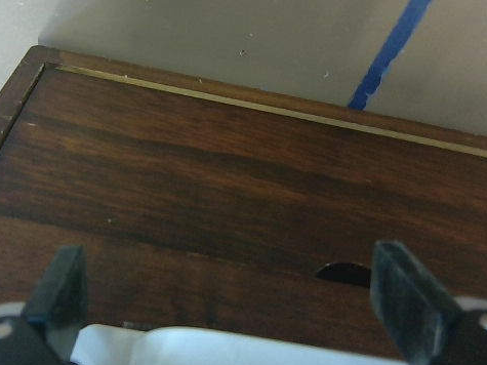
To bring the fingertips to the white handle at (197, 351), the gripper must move 1 cm to the left, 3 cm down and 2 cm back.
